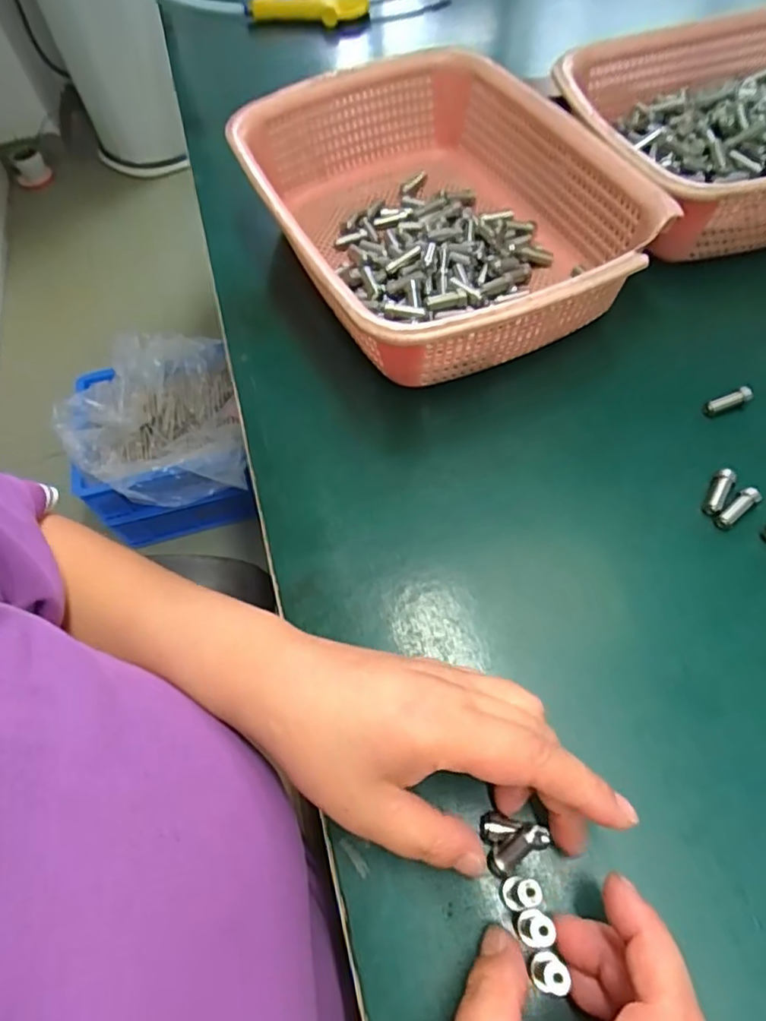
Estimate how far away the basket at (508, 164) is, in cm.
41.8
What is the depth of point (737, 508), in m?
0.315
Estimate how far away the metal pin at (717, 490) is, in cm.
32.3
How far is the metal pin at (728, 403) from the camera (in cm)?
35.8
